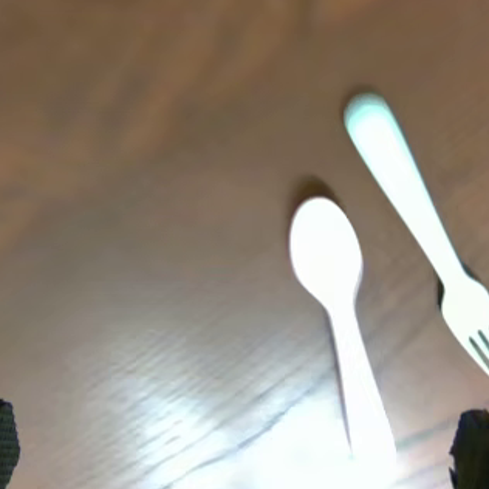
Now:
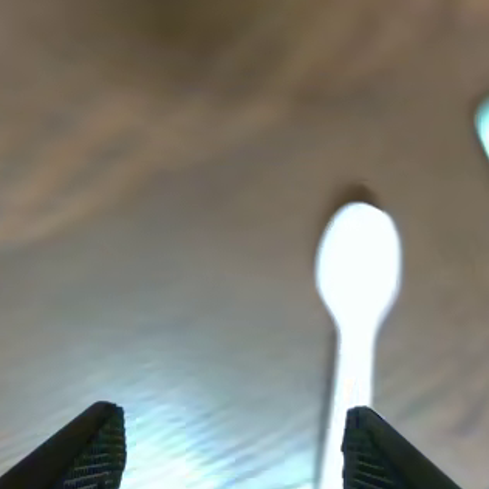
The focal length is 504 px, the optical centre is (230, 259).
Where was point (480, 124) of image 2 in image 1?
[349, 123]
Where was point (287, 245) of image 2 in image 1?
[181, 254]
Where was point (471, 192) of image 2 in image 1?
[346, 187]
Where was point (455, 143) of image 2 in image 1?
[327, 142]
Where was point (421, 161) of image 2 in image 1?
[296, 164]
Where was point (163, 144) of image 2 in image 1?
[52, 177]
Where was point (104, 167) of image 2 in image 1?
[2, 205]
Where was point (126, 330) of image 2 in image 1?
[49, 345]
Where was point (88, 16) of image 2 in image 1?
out of view
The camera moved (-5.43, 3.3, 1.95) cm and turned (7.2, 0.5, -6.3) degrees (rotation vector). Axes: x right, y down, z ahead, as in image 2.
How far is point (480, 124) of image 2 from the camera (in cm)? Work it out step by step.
In image 1: (349, 123)
Lens distortion: small
Corrected for the turn = (349, 123) rotated by (-7.2, -0.5, 6.3) degrees = (352, 202)
Disparity in x = 352 - 480 = -128 px
Pixels from centre = 352 - 230 = 122 px
Depth = (focal length · move right - pixels from centre · move ahead) / disparity = (504 · (-5.43) - 122 · 1.95) / (-128) = (-2736.72 - 237.9) / (-128) = -2974.62 / (-128) = 23.2 cm
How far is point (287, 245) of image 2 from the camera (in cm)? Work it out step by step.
In image 1: (181, 254)
Lens distortion: small
Corrected for the turn = (181, 254) rotated by (-7.2, -0.5, 6.3) degrees = (174, 312)
Disparity in x = 174 - 287 = -113 px
Pixels from centre = 174 - 230 = -56 px
Depth = (focal length · move right - pixels from centre · move ahead) / disparity = (504 · (-5.43) - (-56) · 1.95) / (-113) = (-2736.72 - (-109.2)) / (-113) = -2627.52 / (-113) = 23.3 cm
